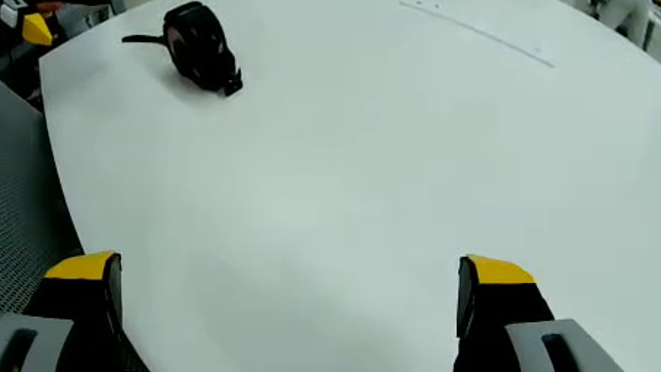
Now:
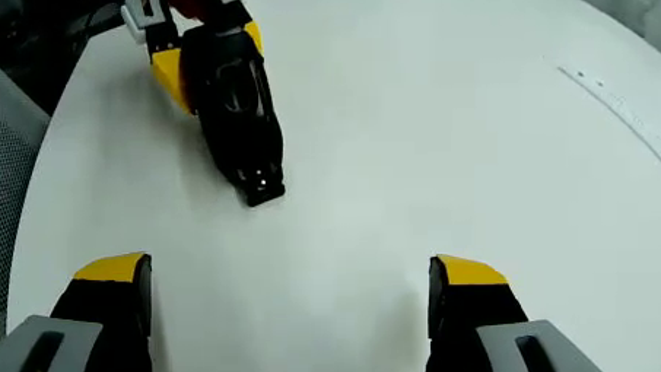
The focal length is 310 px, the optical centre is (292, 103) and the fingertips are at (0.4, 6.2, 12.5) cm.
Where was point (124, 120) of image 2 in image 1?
[107, 107]
